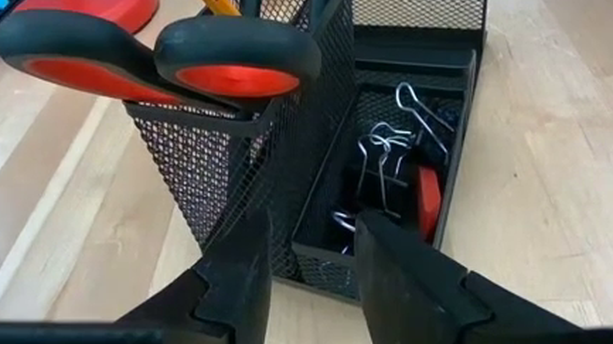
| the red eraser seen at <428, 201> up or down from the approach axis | down |
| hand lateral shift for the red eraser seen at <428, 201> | right 5.8 cm |
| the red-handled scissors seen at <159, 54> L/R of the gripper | left |
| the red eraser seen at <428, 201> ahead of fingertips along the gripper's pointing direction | 8.2 cm |
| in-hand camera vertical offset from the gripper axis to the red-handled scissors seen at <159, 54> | up 4.3 cm |
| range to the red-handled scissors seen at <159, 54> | 9.7 cm |
